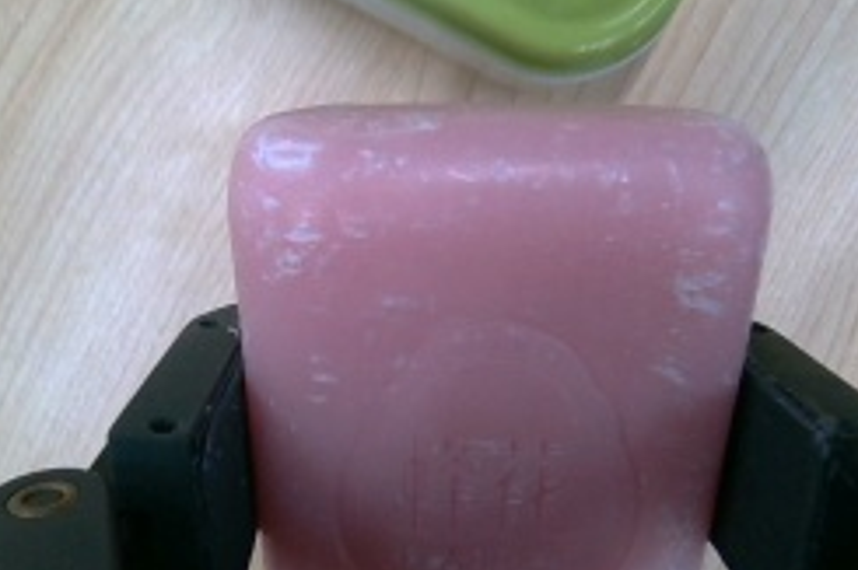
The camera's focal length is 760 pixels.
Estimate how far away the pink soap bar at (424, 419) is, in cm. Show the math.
Physical size: about 4.8 cm
Opposite edges: (253, 419), (726, 419)
Size in the image = 726 - 253 = 473 px
Depth = focal length * physical size / size in the image = 760 * 4.8 / 473 = 7.7 cm
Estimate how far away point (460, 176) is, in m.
0.069
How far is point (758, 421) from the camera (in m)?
0.077
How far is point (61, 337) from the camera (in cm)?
17.0
